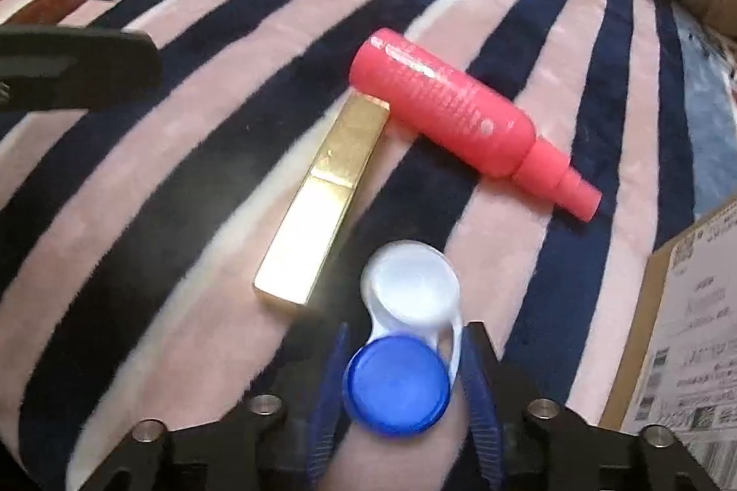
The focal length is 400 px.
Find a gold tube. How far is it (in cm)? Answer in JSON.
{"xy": [293, 262], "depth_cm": 12.0}
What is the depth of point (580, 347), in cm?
14.0
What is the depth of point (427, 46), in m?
0.20
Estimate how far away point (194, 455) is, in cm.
6.2
